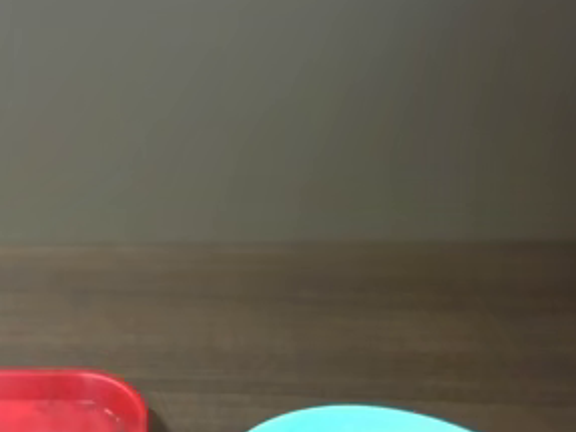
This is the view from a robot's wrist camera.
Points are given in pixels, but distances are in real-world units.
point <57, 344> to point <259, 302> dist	17 centimetres.
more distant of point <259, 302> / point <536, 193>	Point <536, 193>.
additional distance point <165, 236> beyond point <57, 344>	18 centimetres.
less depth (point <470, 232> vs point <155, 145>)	Point <155, 145>.
